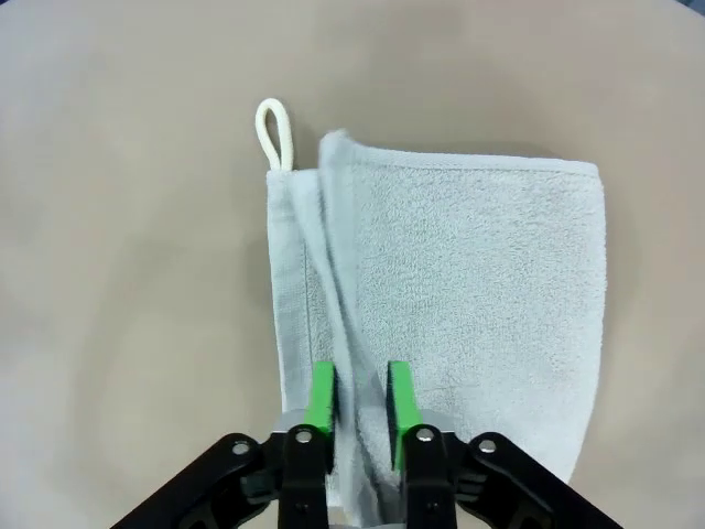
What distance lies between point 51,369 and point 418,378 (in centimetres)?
22.8

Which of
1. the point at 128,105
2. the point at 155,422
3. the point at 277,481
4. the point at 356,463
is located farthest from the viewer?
the point at 155,422

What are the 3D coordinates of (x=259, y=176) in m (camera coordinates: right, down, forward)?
(-0.046, -0.047, 0.189)

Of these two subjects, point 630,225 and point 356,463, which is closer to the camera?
point 356,463

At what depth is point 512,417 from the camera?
0.168 m

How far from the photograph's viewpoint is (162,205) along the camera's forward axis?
0.190 metres

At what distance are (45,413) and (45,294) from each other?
88 millimetres

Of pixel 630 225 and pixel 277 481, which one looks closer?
pixel 277 481

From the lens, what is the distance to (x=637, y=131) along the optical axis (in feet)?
0.617

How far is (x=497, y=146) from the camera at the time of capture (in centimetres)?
18.9

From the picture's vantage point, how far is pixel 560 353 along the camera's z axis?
0.167m

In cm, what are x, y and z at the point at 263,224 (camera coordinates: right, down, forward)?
(-4.4, -2.4, 19.2)

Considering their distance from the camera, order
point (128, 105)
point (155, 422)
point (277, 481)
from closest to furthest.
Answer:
point (277, 481) → point (128, 105) → point (155, 422)

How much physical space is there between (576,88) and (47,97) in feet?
1.039

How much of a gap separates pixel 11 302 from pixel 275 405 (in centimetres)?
19.3

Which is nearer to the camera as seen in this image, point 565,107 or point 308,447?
point 308,447

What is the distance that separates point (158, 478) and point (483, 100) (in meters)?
0.294

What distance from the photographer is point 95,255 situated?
19.3 cm

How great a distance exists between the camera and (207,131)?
0.185 m

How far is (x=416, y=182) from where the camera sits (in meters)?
0.161

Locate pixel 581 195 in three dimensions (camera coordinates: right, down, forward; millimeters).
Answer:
(104, -36, 160)

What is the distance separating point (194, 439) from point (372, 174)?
0.177 meters

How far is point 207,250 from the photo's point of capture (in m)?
0.194
